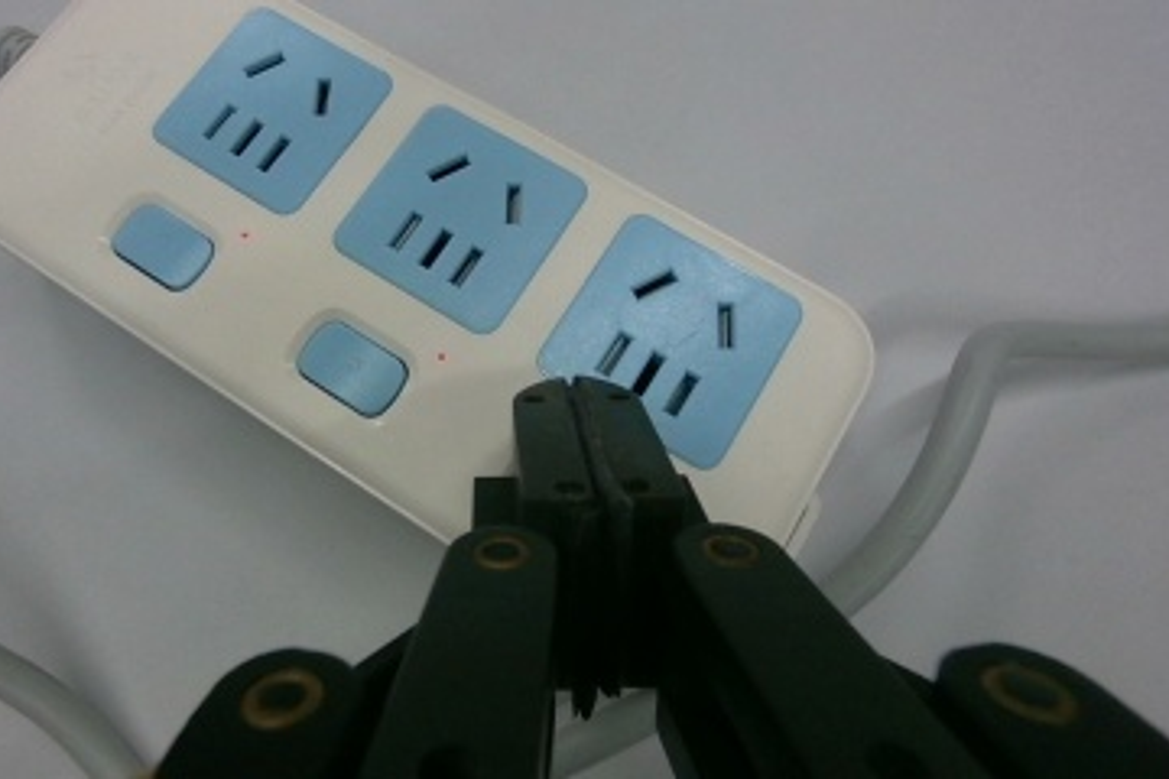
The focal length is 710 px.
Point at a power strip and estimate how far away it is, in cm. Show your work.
Position in the image: (368, 251)
Opposite edges: (14, 74), (803, 506)
Size in the image = sqrt((803 - 14)^2 + (506 - 74)^2) = 900 px
Physical size: about 16.2 cm
Distance = focal length * physical size / size in the image = 710 * 16.2 / 900 = 12.8 cm
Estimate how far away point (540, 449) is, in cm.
8.4
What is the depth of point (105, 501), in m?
0.141
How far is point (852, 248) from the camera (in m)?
0.152
